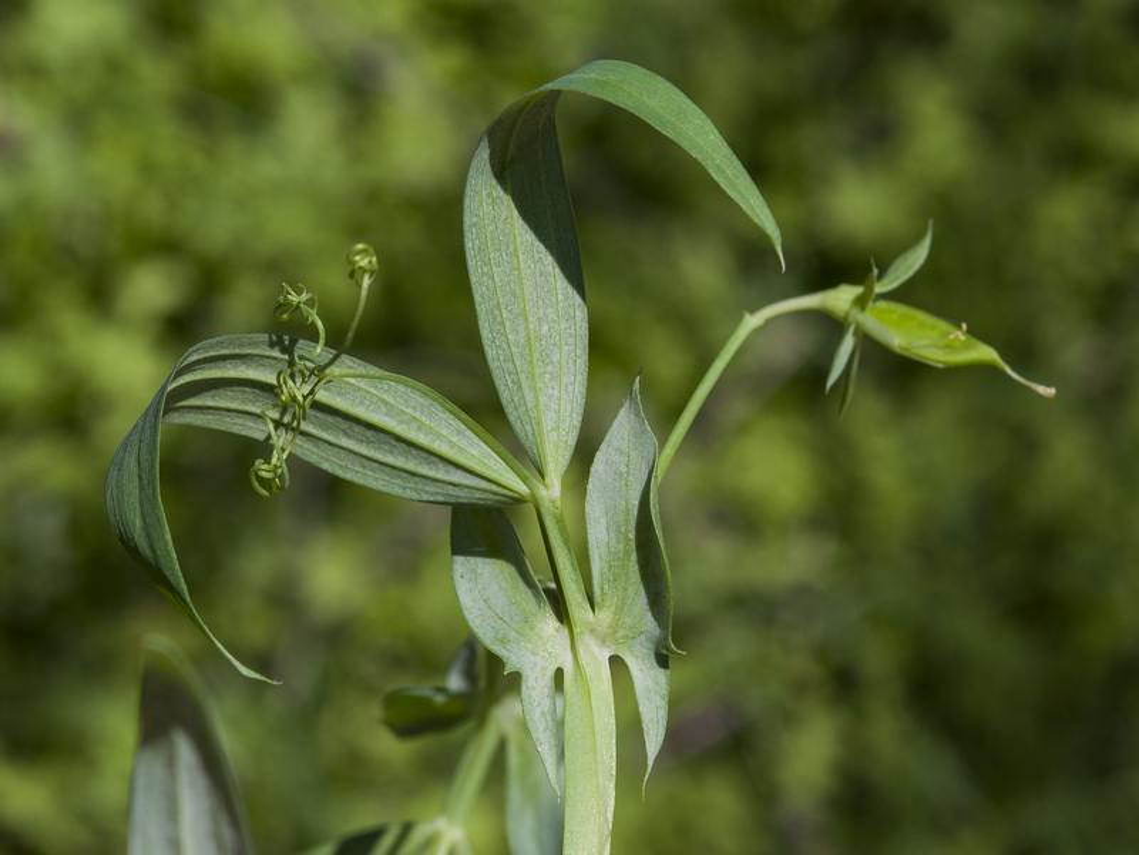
Operator: Quick check: how far is the lance-shaped leaf seen at (329, 439) from the pale green stem seen at (722, 365) in cm? Round it.
Robot: 2
Operator: So how far away from us is the coiled tendril seen at (303, 372) in this picture in cm? Round it.
Robot: 10
Operator: How far away does the pale green stem seen at (722, 365) sit from the point where this was shot in cm? Round it.
Robot: 10
Operator: How far does the lance-shaped leaf seen at (329, 439) lie from the point of view of this shot in cm? Round it.
Robot: 10
Operator: Let me know the depth of point (530, 218). (in cm) Round it.
Robot: 10
Operator: How far off is point (617, 626) from whoever took this picture in cm? Round it.
Robot: 10
Operator: Quick sanity check: point (652, 666) more than 14 cm out from the camera? Answer yes or no.
Robot: No.
Operator: I need the actual distance from point (634, 91) to point (617, 626), not the on-screen one. (in cm) Round it.
Robot: 3
